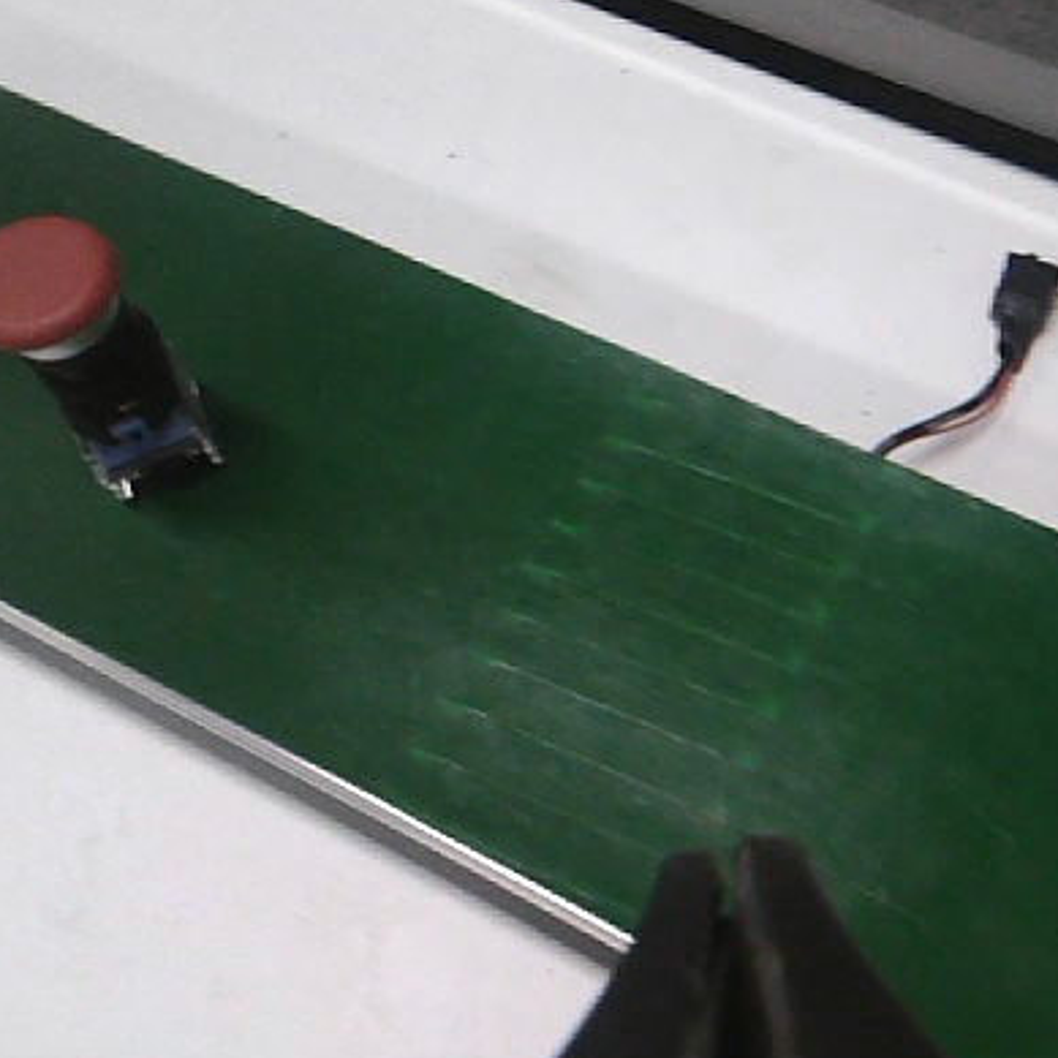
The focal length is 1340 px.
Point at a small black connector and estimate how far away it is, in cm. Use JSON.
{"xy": [1029, 286], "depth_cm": 46.2}
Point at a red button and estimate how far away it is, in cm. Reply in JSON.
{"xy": [36, 281], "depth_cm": 30.7}
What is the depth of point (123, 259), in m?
0.413
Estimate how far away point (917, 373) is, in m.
0.464
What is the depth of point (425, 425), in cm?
38.2
